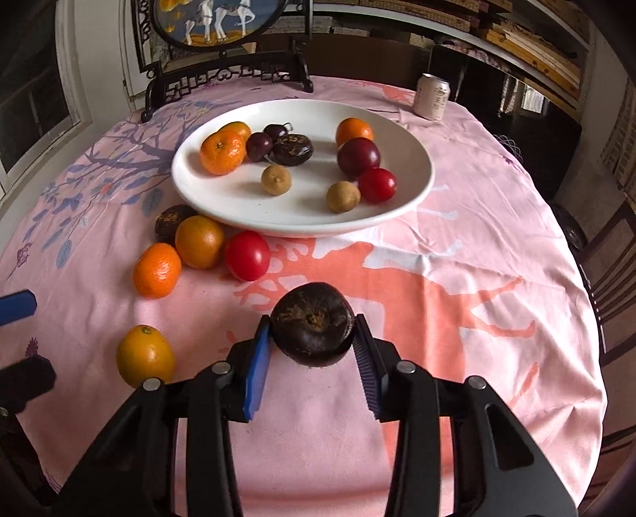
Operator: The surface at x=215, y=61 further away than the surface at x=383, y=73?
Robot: no
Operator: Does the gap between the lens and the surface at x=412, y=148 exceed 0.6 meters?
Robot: no
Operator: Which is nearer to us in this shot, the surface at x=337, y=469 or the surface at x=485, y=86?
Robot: the surface at x=337, y=469
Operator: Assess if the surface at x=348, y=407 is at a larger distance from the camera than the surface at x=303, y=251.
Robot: no
